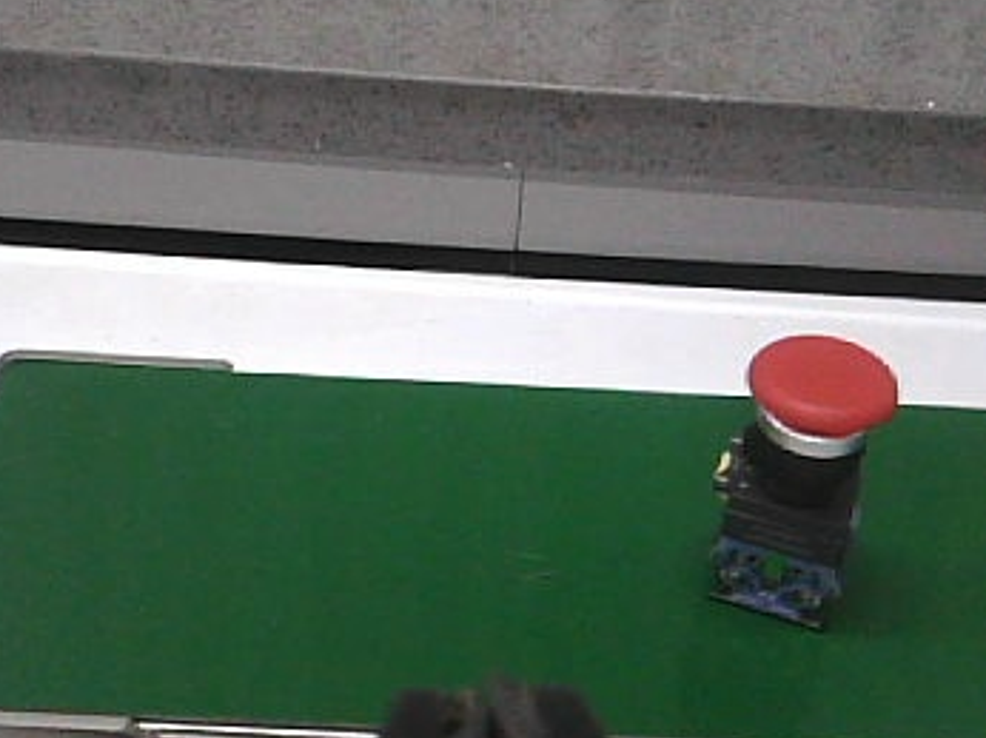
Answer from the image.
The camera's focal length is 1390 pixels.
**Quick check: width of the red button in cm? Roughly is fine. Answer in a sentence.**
In reality, the red button is 4 centimeters wide.

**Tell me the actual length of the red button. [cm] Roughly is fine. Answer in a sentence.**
End to end, the red button spans about 8 centimeters.

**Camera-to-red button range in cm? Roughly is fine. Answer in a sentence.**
Along the camera's viewing axis, the red button is 36 centimeters out.

